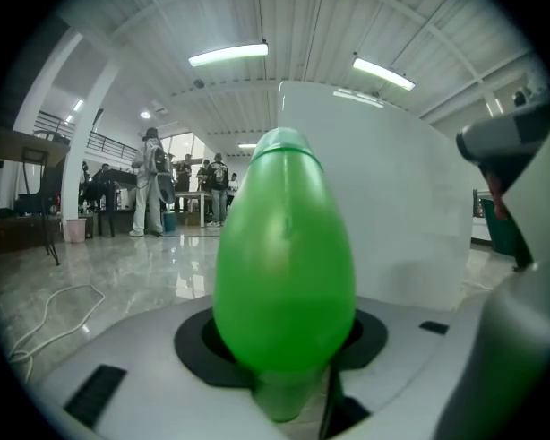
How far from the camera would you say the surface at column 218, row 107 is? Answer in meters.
~2.648 meters.
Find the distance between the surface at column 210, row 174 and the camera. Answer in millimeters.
~2822 millimeters.
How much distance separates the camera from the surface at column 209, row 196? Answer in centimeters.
~303.8 centimeters.
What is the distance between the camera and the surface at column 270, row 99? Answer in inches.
~98.0 inches.
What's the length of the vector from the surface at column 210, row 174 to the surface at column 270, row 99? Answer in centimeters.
~220.3 centimeters.
